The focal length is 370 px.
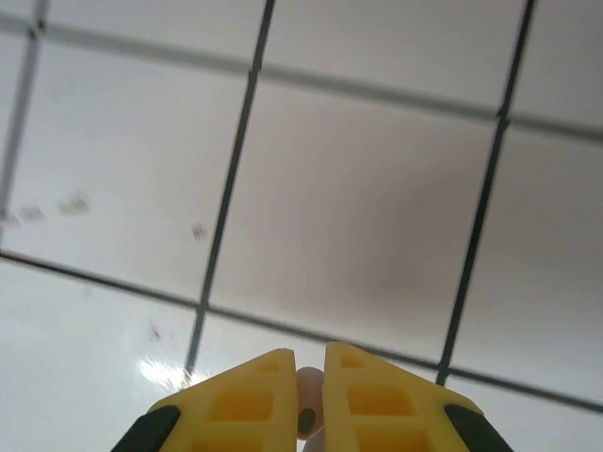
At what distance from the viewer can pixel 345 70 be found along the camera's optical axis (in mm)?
148

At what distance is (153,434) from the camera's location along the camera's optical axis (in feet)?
0.184

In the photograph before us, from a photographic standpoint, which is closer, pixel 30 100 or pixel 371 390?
pixel 371 390

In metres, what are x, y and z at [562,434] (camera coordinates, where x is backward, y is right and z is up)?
(-0.140, 0.100, -0.078)

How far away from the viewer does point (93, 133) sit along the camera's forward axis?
6.24 inches

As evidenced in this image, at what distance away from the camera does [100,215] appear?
158 millimetres

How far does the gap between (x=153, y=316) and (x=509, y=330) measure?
0.143 meters

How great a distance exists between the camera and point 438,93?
0.144m

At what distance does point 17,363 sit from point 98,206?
79 millimetres

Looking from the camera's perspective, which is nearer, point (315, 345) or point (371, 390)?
point (371, 390)

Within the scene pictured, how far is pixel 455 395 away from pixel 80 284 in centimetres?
15.5

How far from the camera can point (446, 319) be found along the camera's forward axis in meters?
0.144

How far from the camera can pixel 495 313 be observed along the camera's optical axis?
0.143 metres

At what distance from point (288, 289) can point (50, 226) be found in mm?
108

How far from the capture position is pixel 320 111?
5.86 inches

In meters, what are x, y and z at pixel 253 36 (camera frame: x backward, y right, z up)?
(-0.151, -0.019, 0.079)

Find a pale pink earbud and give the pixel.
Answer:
(309,403)
